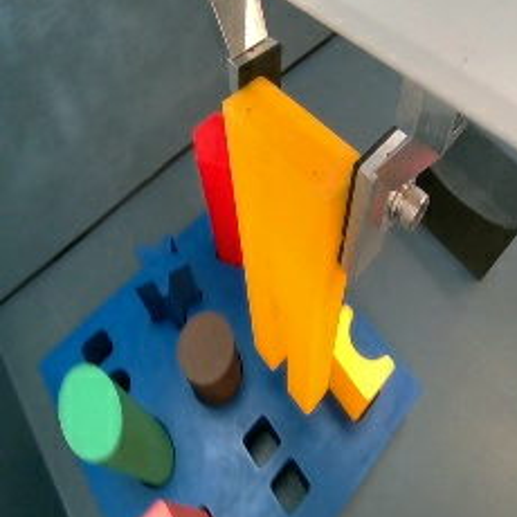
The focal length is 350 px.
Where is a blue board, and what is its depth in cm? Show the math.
Pixel: (322, 457)
Opposite edges: (86, 323), (346, 501)
Span in pixels = sqrt((346 - 86)^2 + (501 - 323)^2) = 315 px
Real span: about 24.4 cm
Depth = focal length * real span / span in pixels = 350 * 24.4 / 315 = 27.1 cm
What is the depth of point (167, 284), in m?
0.268
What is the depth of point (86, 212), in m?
0.397
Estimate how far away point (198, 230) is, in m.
0.346
